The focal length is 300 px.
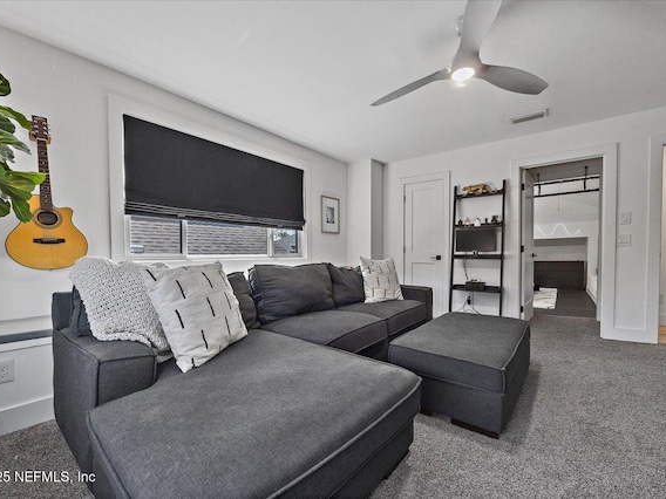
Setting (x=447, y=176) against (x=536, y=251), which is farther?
(x=536, y=251)

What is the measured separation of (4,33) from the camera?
1.90 meters

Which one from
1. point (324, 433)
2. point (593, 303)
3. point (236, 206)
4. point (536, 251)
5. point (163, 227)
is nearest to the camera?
point (324, 433)

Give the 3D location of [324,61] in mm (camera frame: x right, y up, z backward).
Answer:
(-61, 1393, -2241)

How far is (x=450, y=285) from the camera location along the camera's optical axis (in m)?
4.17

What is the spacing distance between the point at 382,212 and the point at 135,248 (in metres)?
3.43

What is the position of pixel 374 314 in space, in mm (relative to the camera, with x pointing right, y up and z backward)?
(358, -554, -2561)

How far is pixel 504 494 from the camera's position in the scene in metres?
1.18

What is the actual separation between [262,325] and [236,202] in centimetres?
151

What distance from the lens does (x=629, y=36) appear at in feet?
6.39

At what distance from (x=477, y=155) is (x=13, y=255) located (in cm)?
467

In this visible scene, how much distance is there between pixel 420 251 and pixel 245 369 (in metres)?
3.69

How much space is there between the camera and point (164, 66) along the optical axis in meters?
2.29

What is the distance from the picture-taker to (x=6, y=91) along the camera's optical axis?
1.12 metres

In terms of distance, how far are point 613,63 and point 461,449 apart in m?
2.95

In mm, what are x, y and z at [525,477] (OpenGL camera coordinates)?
(826, -974, -1268)

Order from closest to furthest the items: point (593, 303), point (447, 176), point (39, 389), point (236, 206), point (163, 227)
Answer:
1. point (39, 389)
2. point (163, 227)
3. point (236, 206)
4. point (447, 176)
5. point (593, 303)

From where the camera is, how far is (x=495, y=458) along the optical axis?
139cm

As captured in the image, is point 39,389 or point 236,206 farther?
point 236,206

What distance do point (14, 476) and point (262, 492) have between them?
150 centimetres

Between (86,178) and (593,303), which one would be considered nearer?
(86,178)

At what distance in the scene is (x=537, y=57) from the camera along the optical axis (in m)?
2.20

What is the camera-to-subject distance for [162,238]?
8.98 ft
